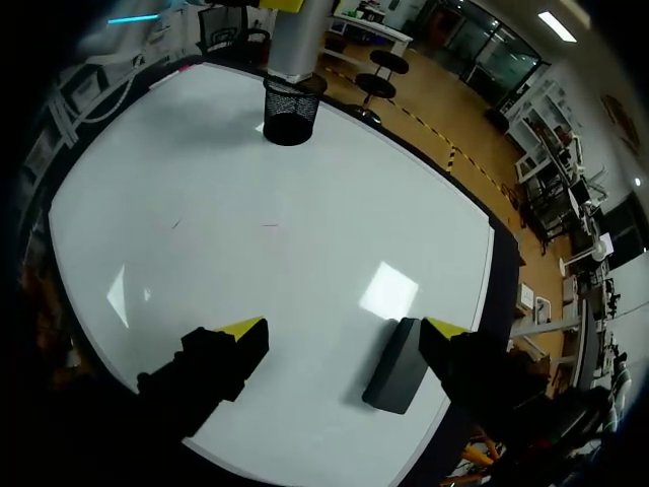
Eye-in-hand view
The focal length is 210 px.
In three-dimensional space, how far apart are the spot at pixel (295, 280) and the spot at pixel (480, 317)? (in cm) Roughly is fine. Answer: About 30 centimeters, straight-line.
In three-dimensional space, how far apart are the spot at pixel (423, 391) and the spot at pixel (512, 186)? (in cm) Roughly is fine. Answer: About 305 centimeters, straight-line.
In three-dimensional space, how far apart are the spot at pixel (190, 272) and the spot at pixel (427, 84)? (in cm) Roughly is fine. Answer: About 379 centimeters, straight-line.
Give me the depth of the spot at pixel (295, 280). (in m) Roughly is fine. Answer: Somewhere near 0.23 meters.
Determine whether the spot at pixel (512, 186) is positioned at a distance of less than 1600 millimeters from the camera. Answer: no
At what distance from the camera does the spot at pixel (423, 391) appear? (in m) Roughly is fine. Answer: Looks like 0.22 meters.
